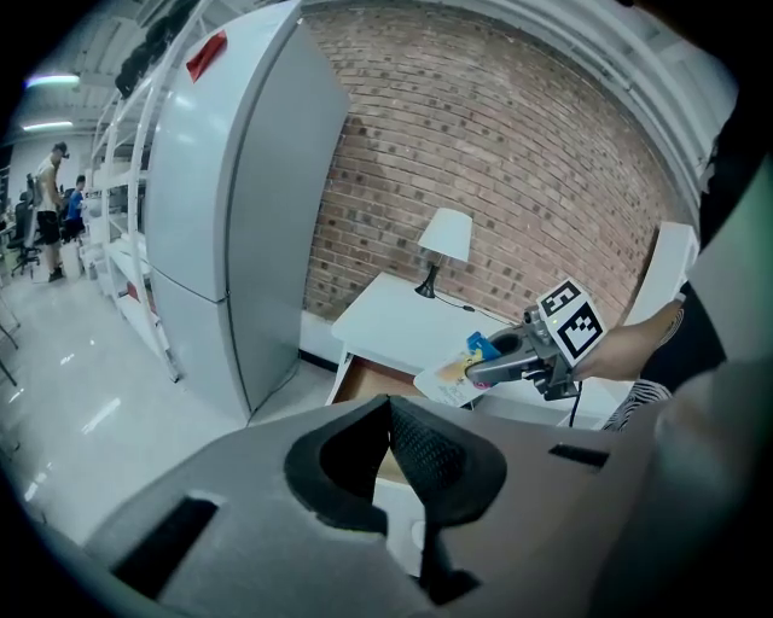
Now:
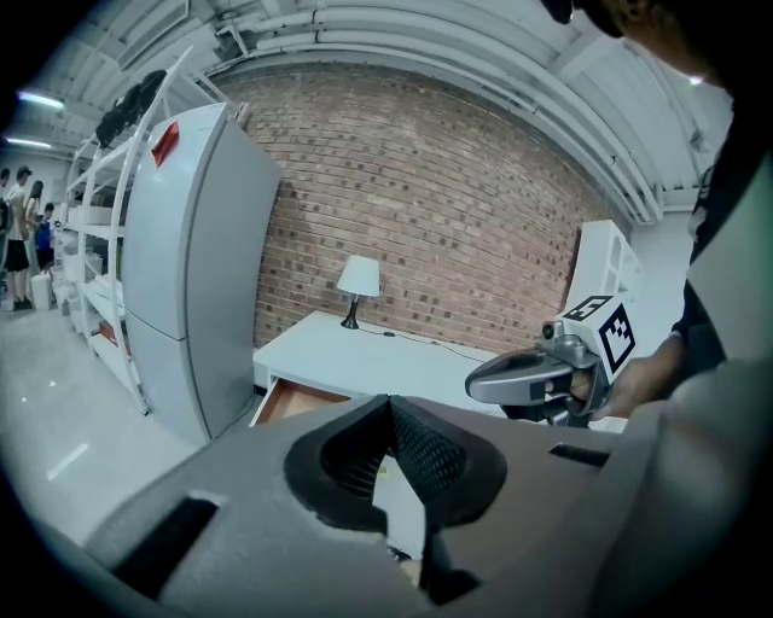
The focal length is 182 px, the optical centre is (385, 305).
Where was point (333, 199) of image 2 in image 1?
[414, 141]
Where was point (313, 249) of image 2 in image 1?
[385, 197]
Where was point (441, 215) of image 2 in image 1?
[537, 178]
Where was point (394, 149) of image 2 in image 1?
[487, 95]
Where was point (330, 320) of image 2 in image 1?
[402, 285]
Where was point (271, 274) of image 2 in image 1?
[329, 225]
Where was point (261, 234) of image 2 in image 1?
[322, 177]
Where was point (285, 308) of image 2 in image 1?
[344, 266]
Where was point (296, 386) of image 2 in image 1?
[367, 363]
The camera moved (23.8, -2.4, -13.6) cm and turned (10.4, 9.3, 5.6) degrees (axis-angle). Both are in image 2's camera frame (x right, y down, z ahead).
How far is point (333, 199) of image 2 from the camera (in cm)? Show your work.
Same point in image 1: (414, 141)
Lens distortion: too large to triangulate
Depth ≈ 93.0 cm
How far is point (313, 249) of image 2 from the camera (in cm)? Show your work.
Same point in image 1: (385, 197)
Lens distortion: too large to triangulate
Depth ≈ 98.6 cm
